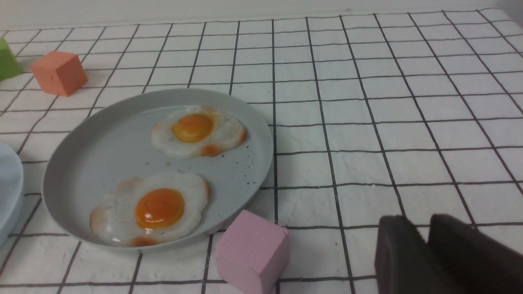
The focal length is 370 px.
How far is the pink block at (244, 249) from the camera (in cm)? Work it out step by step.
True size ≈ 4.6 cm
Endpoints: (221, 237), (283, 270)
Apparent size = √((283 − 221)² + (270 − 237)²) = 70 px
Depth = focal length × true size ÷ apparent size = 370 × 4.6 ÷ 70 = 24.3 cm
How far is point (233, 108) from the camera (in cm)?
36.7
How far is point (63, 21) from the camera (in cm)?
55.6
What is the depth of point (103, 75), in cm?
45.2
